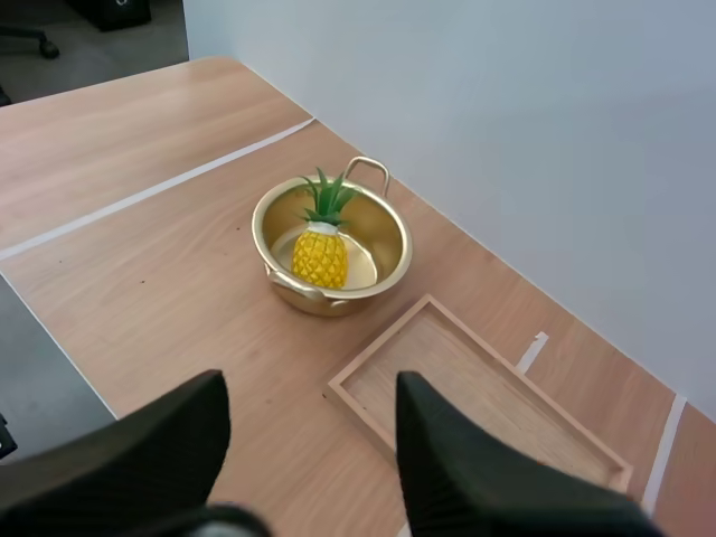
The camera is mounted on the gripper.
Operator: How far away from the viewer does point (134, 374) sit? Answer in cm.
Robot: 37.9 cm.
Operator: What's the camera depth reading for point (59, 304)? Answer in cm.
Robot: 40.0 cm.
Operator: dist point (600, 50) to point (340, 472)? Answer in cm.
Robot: 43.9 cm.
